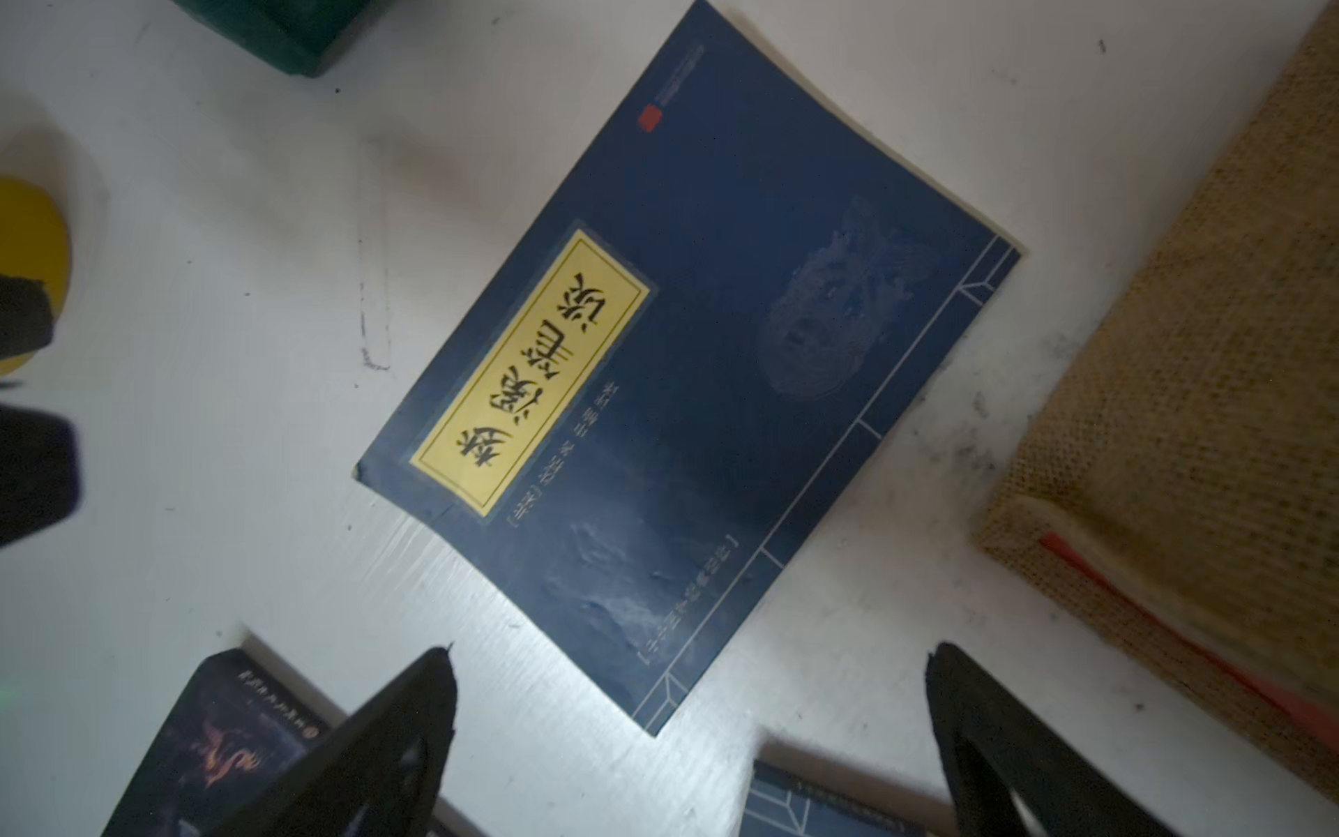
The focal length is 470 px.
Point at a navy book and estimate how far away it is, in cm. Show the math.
Pixel: (687, 348)
Endpoints: (503, 593), (860, 127)
Apparent span = √((860 − 503)² + (593 − 127)²) = 587 px
Actual span ≈ 19.4 cm
Distance from the camera = focal length × actual span ÷ apparent span = 470 × 19.4 ÷ 587 = 15.5 cm
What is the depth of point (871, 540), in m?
0.157
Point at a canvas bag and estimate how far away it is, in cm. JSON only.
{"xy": [1197, 377], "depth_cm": 10.4}
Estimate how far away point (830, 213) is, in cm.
15.4
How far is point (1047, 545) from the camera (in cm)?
13.9
